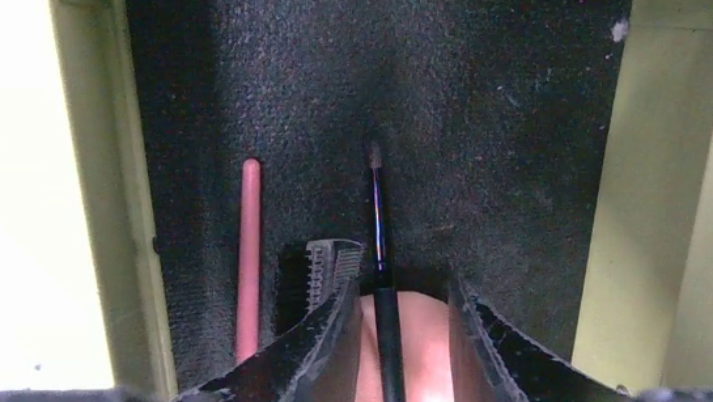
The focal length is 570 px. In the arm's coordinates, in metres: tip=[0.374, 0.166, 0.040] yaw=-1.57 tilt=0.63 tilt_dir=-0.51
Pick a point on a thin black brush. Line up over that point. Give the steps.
Thin black brush: at (386, 316)
Going straight down, the gripper lands at: (395, 279)
Offset right in the image ≈ -0.004 m
Offset up in the image ≈ -0.007 m
Image right, in the arm's axes = (cos(yaw), sin(yaw)) = (cos(-1.57), sin(-1.57)) = (0.001, -1.000)
Image up, in the arm's axes = (-sin(yaw), cos(yaw)) = (1.000, 0.001)
Move = offset right × image right + offset up × image up = -0.004 × (0.001, -1.000) + (-0.007) × (1.000, 0.001) = (-0.007, 0.004) m
Target = tip + move = (0.374, 0.166) + (-0.007, 0.004) = (0.367, 0.170) m
Length of the move = √((-0.007)² + 0.004²) = 0.008 m
Lined up to begin with (within 0.02 m)? 0.008 < 0.02, so yes
